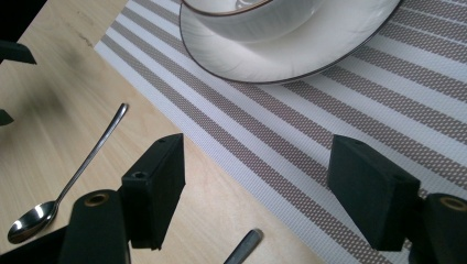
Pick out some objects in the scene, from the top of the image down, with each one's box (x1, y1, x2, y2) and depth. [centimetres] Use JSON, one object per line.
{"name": "white saucer", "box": [180, 0, 402, 84], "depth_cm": 17.7}
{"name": "striped placemat", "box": [96, 0, 467, 263], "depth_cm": 15.5}
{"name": "white bowl", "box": [183, 0, 324, 43], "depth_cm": 14.1}
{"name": "silver metal spoon", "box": [8, 103, 129, 244], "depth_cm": 26.0}
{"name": "dark utensil handle", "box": [225, 229, 263, 264], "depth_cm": 16.7}

